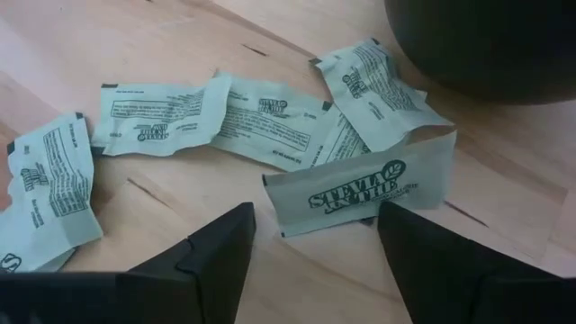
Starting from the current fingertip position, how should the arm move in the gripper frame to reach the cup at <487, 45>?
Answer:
5.2 cm right, 5.8 cm up, 0.3 cm forward
